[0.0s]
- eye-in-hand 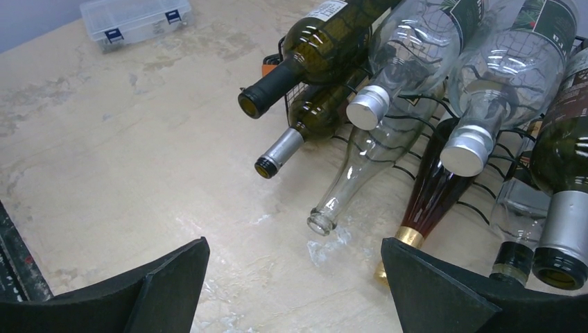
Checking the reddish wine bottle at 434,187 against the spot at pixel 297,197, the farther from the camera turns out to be the spot at pixel 297,197.
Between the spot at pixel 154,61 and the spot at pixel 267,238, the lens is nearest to the spot at pixel 267,238.
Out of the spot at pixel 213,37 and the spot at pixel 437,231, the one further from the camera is the spot at pixel 213,37.
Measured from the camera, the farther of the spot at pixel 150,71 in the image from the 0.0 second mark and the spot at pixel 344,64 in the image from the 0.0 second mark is the spot at pixel 150,71 in the image from the 0.0 second mark.
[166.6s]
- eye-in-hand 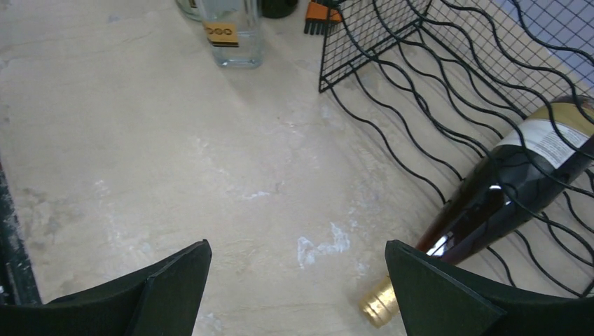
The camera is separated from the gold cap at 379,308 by 26.2 centimetres.
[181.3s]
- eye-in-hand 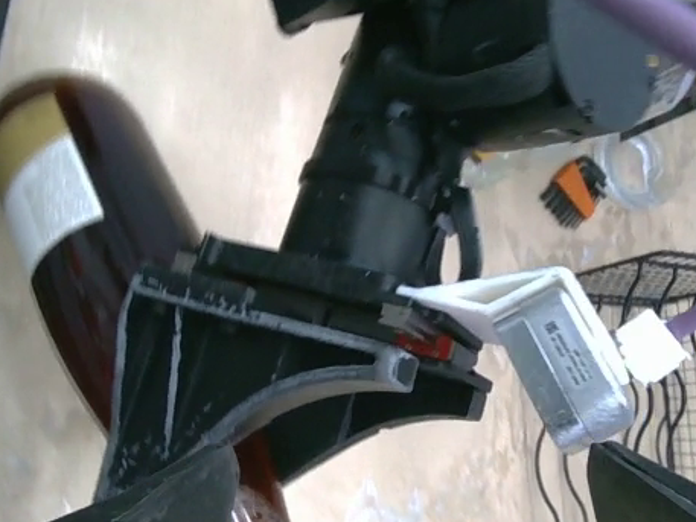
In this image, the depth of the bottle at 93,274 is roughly 27.4 centimetres.
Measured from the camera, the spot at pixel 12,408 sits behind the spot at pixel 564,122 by 15.4 centimetres.
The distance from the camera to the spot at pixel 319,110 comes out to 47.5 centimetres.
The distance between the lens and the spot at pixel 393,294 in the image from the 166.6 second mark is 26.7 centimetres.
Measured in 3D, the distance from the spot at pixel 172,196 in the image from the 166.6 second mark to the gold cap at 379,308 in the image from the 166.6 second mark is 24.1 centimetres.
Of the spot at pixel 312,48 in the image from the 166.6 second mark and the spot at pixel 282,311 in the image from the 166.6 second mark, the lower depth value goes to the spot at pixel 282,311 in the image from the 166.6 second mark.
